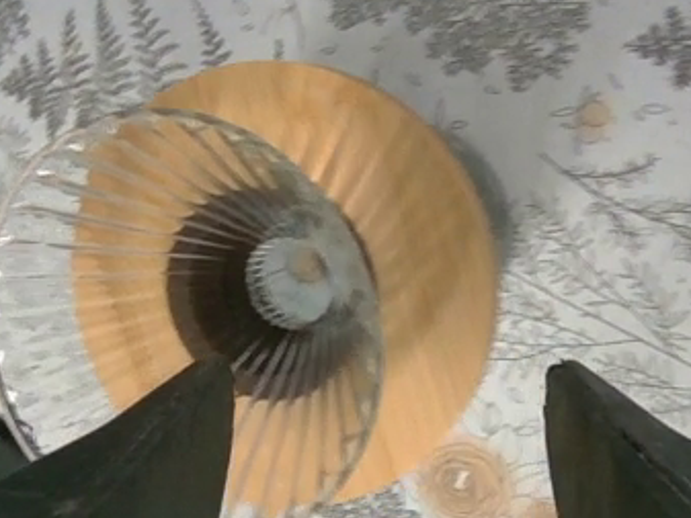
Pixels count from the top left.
**Question:** Say the depth of the spot at (x=638, y=486). I need it in cm. Return JSON.
**Answer:** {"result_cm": 8.8}

**Question:** the depth at the spot at (x=304, y=289) in cm? Return JSON.
**Answer:** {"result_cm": 23.1}

**Question:** If I'm looking through this camera, how far away is the spot at (x=564, y=123) in cm? Return JSON.
**Answer:** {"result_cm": 34.1}

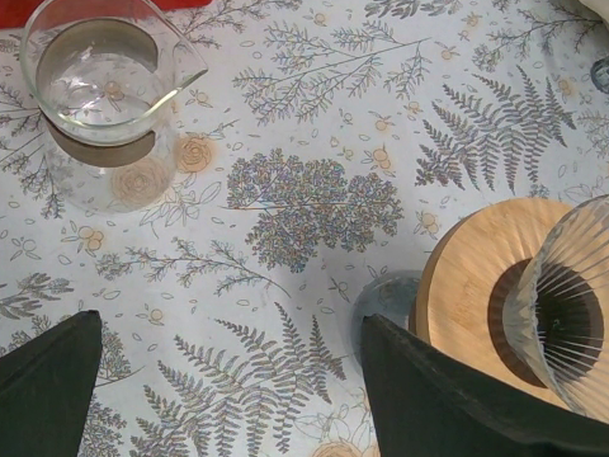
**Question:** Say the depth of the spot at (x=343, y=324). I need it in cm. Return JSON.
**Answer:** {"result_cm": 38.6}

**Question:** the depth at the spot at (x=461, y=185) in cm? Return JSON.
**Answer:** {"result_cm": 43.7}

**Question:** If I'm looking through this camera, how far away is the spot at (x=66, y=55) in cm? Return JSON.
**Answer:** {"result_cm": 26.3}

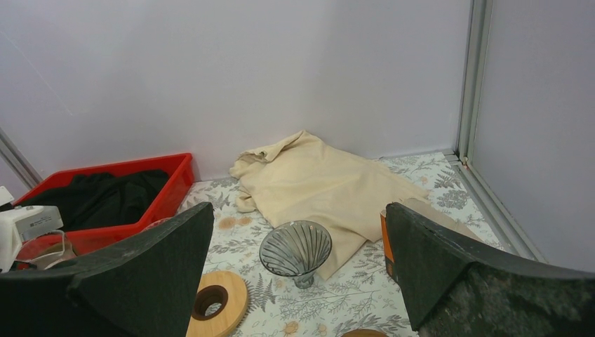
**Question:** Say the depth of the spot at (x=150, y=194). I need it in cm. Return JSON.
**Answer:** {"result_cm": 69.2}

**Question:** the depth at the spot at (x=425, y=112) in cm? Return JSON.
**Answer:** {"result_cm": 72.0}

**Question:** If I'm looking through this camera, how far away is the spot at (x=467, y=127) in cm? Return JSON.
**Answer:** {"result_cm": 70.8}

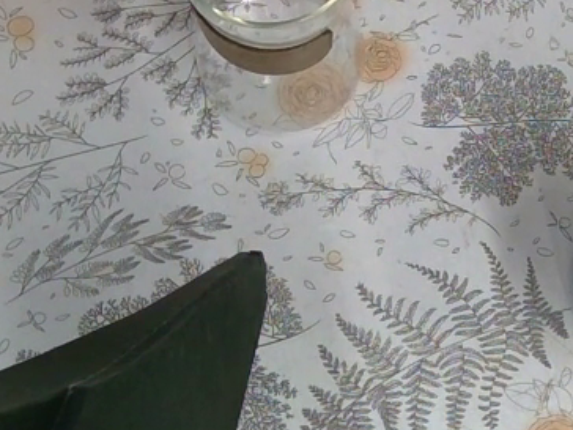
**Question:** Say the depth of the spot at (x=73, y=158). I need it in cm. Return JSON.
**Answer:** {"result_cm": 38.1}

**Question:** the depth at the spot at (x=532, y=405) in cm? Return JSON.
**Answer:** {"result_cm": 35.2}

**Question:** If I'm looking through this camera, how far away is the spot at (x=144, y=74) in cm? Return JSON.
**Answer:** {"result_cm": 38.5}

